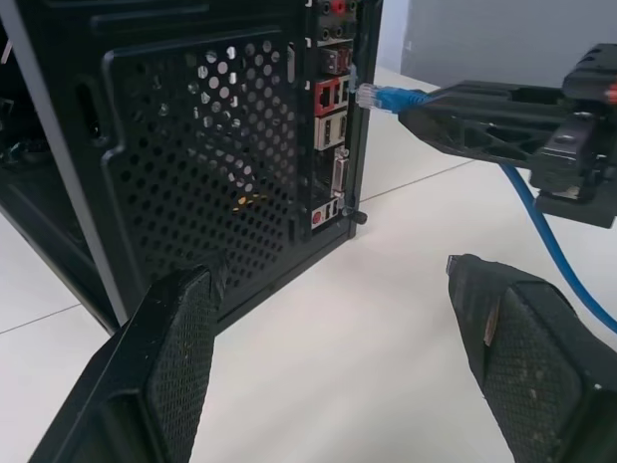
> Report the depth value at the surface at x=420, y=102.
18.9 cm
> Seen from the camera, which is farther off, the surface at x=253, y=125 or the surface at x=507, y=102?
The surface at x=253, y=125
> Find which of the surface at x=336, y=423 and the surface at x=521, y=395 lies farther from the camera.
The surface at x=336, y=423
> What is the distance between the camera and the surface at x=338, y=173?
27.4 cm
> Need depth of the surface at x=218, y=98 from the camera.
17.3 cm
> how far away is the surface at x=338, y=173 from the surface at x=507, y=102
12.8 cm
